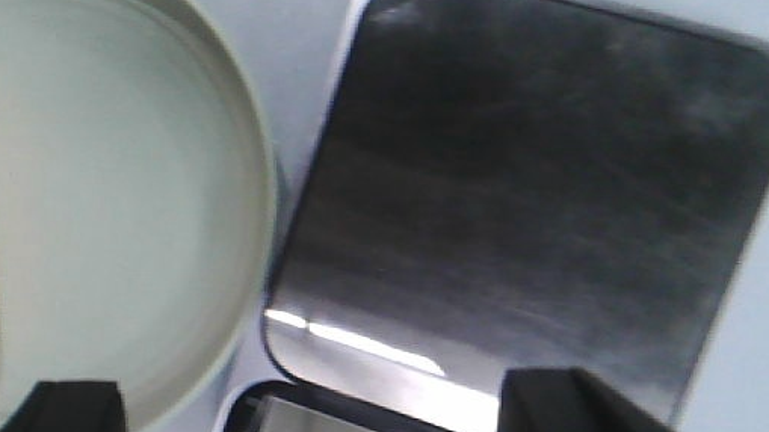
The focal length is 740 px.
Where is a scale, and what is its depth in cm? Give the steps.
Position in the image: (541, 172)
Opposite edges: (295, 218), (702, 349)
Span in pixels = √((702 − 295)² + (349 − 218)²) = 428 px
Actual span ≈ 13.3 cm
Distance = focal length × actual span ÷ span in pixels = 740 × 13.3 ÷ 428 = 23.0 cm
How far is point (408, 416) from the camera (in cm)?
24.9
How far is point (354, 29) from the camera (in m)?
0.239
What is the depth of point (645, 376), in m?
0.235
